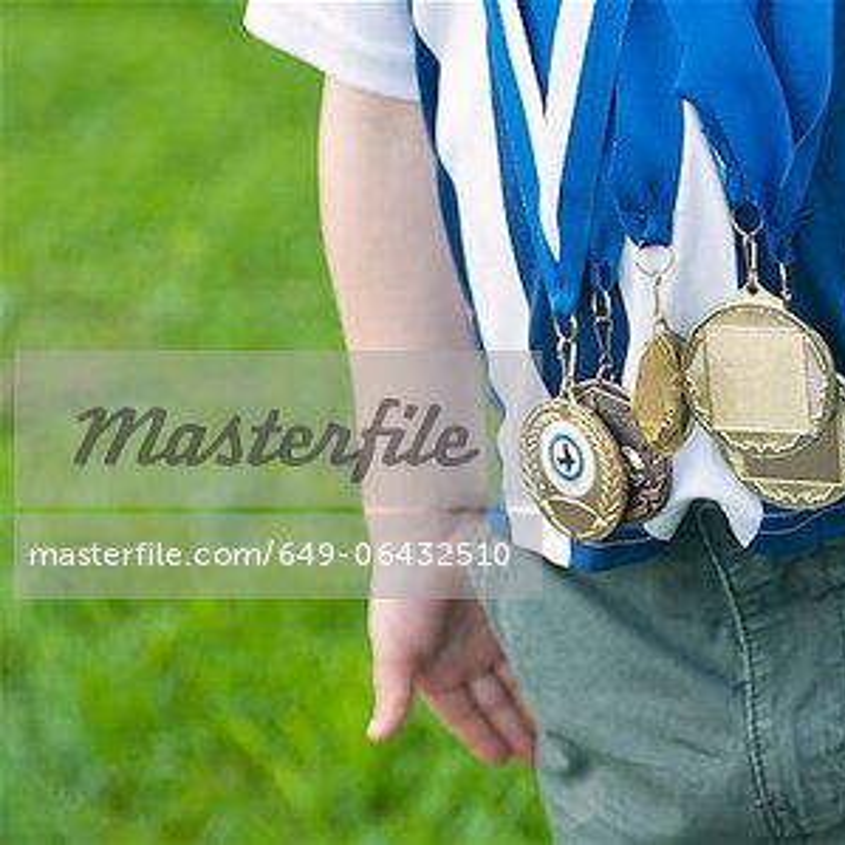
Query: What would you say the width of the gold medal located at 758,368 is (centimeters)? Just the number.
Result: 4.8
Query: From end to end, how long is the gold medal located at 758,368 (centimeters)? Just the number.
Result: 7.9
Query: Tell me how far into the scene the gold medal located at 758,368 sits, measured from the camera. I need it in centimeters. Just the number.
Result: 102.2
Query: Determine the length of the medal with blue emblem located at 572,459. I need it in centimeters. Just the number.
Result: 7.3
